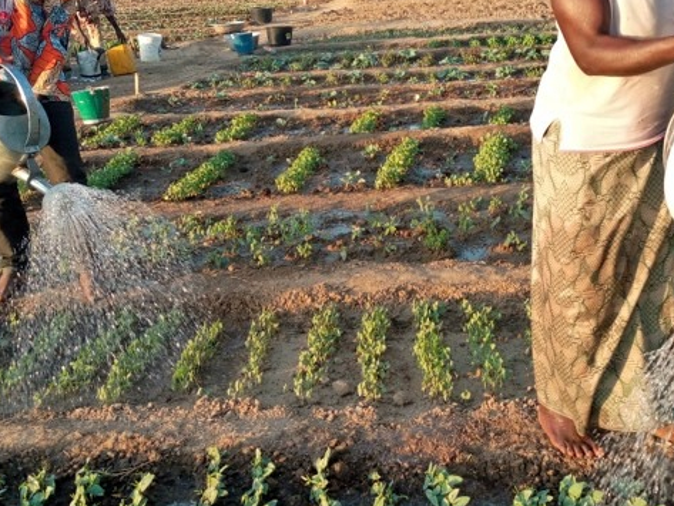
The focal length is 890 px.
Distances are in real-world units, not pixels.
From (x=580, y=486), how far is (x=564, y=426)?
196 mm

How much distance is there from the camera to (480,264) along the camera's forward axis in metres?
4.63

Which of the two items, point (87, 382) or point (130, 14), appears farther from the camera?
point (130, 14)

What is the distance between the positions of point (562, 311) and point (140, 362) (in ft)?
6.77

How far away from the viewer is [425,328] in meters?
3.98

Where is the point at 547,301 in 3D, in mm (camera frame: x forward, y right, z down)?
(2661, 638, 146)

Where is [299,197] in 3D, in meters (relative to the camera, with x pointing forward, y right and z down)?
(6.05, -0.25, -0.38)

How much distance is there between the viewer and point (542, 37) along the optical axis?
11211 mm

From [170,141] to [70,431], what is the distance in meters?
4.50

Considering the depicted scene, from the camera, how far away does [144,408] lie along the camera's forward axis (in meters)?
3.55

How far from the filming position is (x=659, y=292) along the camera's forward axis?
261 centimetres

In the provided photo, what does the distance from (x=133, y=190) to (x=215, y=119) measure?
6.28 ft

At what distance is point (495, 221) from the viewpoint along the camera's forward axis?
528 cm

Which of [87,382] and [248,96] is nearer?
[87,382]

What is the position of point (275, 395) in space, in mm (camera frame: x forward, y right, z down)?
(3706, -246, 578)

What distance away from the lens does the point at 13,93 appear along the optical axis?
13.1ft

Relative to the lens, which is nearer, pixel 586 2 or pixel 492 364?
pixel 586 2

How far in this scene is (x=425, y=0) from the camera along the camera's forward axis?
16.5 metres

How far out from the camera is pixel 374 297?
4407mm

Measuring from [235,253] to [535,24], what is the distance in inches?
346

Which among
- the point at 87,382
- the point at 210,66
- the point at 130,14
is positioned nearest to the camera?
the point at 87,382

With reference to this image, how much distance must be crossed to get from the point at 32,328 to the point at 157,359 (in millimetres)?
783

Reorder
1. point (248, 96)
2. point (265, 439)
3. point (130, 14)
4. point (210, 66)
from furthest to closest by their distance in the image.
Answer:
point (130, 14) → point (210, 66) → point (248, 96) → point (265, 439)
